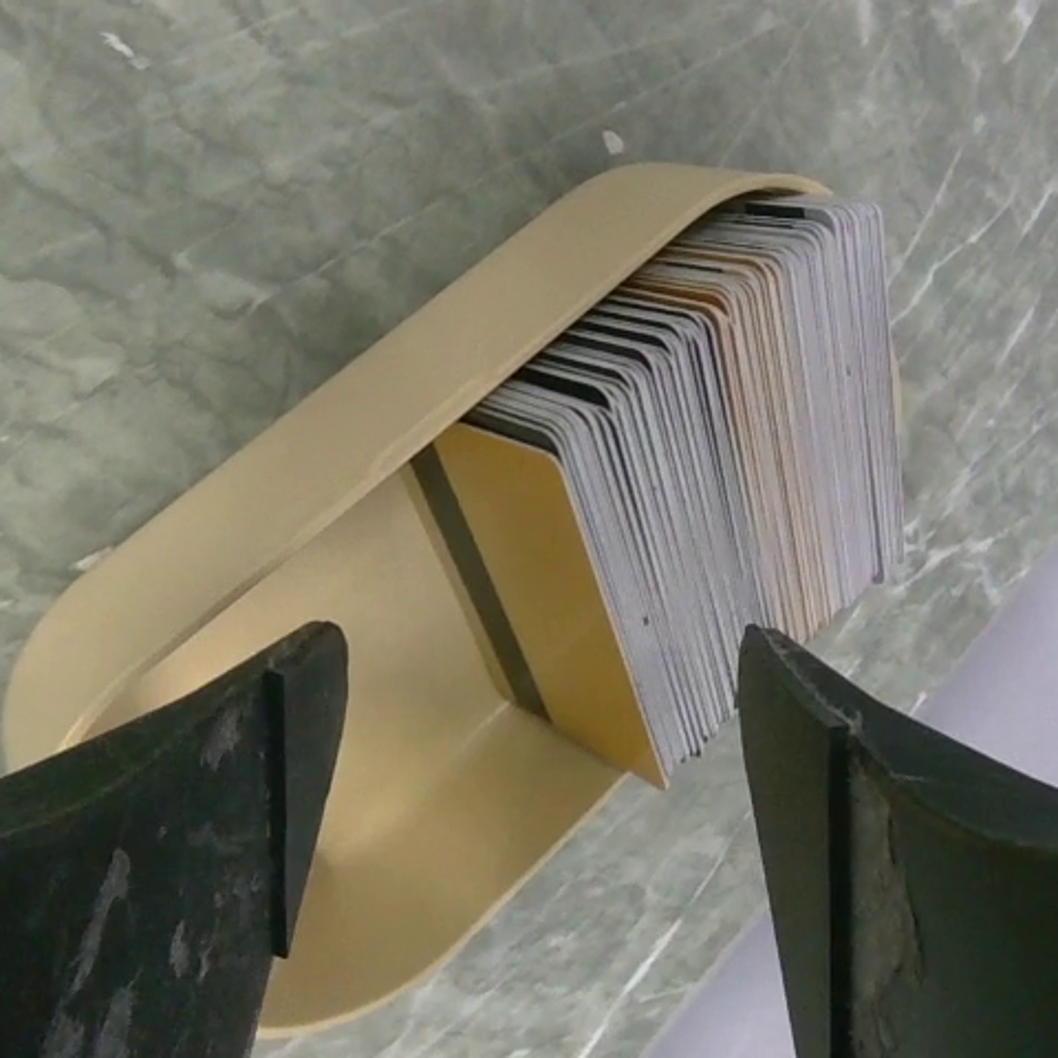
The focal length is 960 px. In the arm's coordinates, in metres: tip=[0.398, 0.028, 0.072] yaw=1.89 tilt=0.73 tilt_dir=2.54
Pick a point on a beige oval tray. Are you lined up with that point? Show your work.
Beige oval tray: at (336, 468)
Spot straight below the gripper: (380, 511)
Error right in the picture ≈ -0.020 m
Error up in the picture ≈ 0.026 m
Picture right, in the arm's axes = (cos(yaw), sin(yaw)) = (cos(1.89), sin(1.89)) = (-0.314, 0.949)
Picture up, in the arm's axes = (-sin(yaw), cos(yaw)) = (-0.949, -0.314)
Move = error right * picture right + error up * picture up = -0.020 * (-0.314, 0.949) + 0.026 * (-0.949, -0.314) = (-0.018, -0.027) m
Target = tip + move = (0.398, 0.028) + (-0.018, -0.027) = (0.380, 0.001) m
Distance to move = sqrt((-0.018)^2 + (-0.027)^2) = 0.032 m
Lined up (within 0.02 m)? 0.032 >= 0.02, so no
